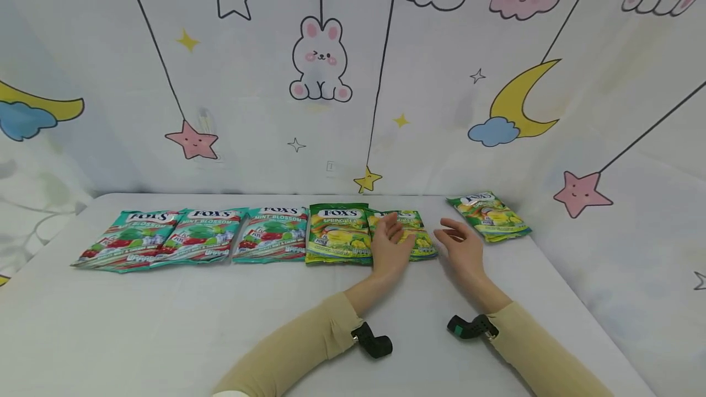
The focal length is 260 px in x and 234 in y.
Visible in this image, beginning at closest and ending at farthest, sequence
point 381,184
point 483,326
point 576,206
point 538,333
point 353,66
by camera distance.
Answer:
point 538,333 < point 483,326 < point 353,66 < point 576,206 < point 381,184

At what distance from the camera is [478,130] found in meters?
0.56

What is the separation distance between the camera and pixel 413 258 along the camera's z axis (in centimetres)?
52.2

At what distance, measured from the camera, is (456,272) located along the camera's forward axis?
46.4 cm

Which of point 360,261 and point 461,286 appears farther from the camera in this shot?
point 360,261

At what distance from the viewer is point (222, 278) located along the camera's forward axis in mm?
456

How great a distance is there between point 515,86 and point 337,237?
46.0 centimetres

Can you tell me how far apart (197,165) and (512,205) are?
2.618 ft

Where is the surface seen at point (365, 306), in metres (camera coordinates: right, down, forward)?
(0.021, 0.179, 0.388)

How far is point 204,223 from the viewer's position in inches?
20.56

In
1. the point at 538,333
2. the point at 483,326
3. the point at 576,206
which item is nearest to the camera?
the point at 538,333

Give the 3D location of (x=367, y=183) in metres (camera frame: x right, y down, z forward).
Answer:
(0.041, -0.042, 0.657)

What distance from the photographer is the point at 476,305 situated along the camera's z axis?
0.43 meters

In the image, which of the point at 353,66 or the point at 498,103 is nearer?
the point at 353,66

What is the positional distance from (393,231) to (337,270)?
0.465 feet

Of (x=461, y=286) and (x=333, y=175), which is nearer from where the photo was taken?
(x=461, y=286)

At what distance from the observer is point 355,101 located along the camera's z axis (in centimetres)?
49.8

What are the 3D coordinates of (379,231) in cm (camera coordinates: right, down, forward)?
(5.2, 6.8, 47.4)

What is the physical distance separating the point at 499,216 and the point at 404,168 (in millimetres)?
251

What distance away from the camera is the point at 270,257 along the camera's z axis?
1.607 feet

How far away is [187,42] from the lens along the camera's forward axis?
1.320 feet

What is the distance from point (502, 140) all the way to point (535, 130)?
2.60 inches

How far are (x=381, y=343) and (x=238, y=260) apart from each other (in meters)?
0.30
